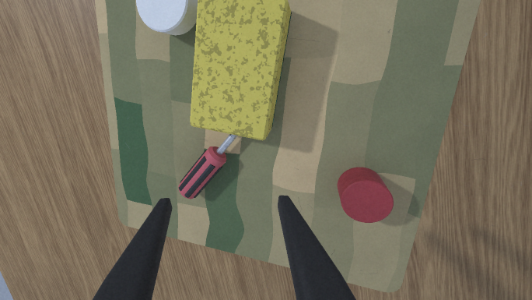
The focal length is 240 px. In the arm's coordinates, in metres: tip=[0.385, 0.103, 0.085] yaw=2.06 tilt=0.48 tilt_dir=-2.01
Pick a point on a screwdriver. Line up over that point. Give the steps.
Screwdriver: pixel (204, 169)
Spot straight below the gripper: (266, 134)
Gap right in the image ~ -0.063 m
Gap up in the image ~ -0.044 m
Image right, in the arm's axes = (cos(yaw), sin(yaw)) = (cos(2.06), sin(2.06)) = (-0.470, 0.883)
Image up, in the arm's axes = (-sin(yaw), cos(yaw)) = (-0.883, -0.470)
Move = gap right * image right + gap up * image up = -0.063 * (-0.470, 0.883) + (-0.044) * (-0.883, -0.470) = (0.068, -0.035) m
Target = tip + move = (0.385, 0.103) + (0.068, -0.035) = (0.453, 0.068) m
Distance to move = sqrt(0.068**2 + (-0.035)**2) = 0.076 m
Already lined up (within 0.02 m)? 0.076 >= 0.02, so no
